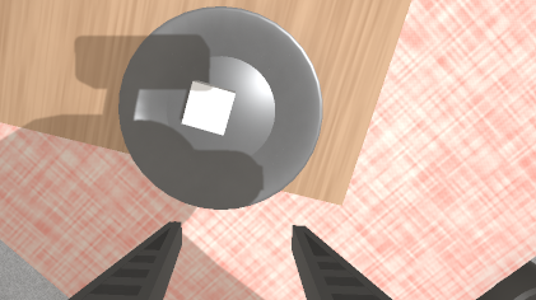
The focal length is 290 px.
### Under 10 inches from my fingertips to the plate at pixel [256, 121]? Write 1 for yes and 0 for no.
1

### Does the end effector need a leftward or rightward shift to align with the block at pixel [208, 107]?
left

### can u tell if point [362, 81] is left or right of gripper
right

